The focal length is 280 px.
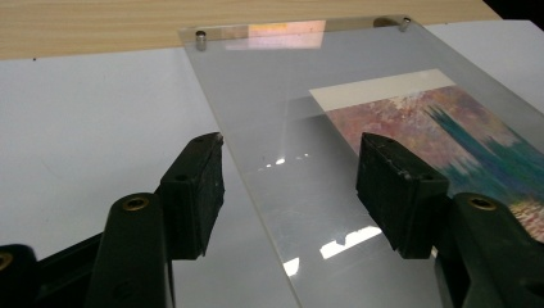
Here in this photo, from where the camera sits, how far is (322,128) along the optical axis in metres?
0.206

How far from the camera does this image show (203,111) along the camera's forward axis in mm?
189

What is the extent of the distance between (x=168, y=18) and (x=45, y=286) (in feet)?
0.788

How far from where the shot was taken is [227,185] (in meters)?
0.168

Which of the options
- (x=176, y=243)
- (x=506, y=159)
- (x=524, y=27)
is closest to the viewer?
(x=176, y=243)

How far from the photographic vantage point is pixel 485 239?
6.0cm

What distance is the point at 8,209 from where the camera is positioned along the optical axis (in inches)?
5.26

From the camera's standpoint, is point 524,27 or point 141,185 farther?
point 524,27

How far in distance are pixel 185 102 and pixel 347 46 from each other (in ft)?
0.535

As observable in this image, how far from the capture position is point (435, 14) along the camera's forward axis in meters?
0.381

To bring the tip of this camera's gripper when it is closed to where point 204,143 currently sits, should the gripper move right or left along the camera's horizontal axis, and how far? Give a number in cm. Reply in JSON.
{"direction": "left", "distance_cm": 2.7}

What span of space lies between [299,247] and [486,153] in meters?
0.135

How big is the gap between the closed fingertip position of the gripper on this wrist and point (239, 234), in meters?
0.072

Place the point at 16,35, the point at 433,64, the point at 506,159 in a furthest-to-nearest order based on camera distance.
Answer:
the point at 433,64
the point at 16,35
the point at 506,159

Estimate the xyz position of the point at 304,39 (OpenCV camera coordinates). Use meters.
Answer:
(0.030, -0.105, 0.253)

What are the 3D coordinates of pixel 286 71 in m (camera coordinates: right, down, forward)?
(0.012, -0.068, 0.227)

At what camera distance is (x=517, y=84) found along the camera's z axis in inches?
12.22

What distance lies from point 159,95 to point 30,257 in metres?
0.144

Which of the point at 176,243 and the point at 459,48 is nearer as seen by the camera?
the point at 176,243

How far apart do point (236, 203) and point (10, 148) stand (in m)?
0.124

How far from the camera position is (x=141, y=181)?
6.13 inches

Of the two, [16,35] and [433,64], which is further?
[433,64]

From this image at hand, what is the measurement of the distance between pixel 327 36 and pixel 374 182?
0.683ft

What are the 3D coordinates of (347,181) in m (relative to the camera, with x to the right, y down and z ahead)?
(0.051, 0.019, 0.190)

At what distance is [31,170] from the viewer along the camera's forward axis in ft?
0.474

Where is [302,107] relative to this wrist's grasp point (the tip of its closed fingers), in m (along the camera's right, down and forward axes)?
(0.018, -0.031, 0.105)

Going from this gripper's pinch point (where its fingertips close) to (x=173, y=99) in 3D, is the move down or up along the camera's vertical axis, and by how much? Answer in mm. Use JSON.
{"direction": "up", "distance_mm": 32}
